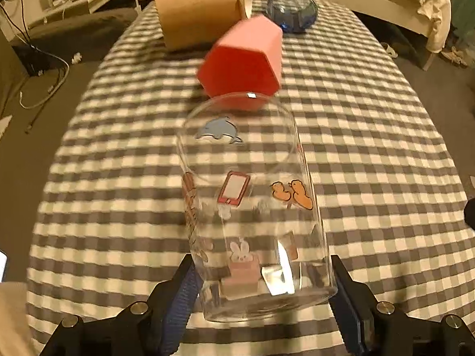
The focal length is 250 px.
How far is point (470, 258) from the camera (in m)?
0.160
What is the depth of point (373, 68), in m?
0.265
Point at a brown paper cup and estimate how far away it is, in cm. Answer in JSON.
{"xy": [197, 14], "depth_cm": 19.8}
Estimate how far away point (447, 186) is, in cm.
19.2
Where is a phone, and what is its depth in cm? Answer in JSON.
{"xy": [235, 184], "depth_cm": 9.9}
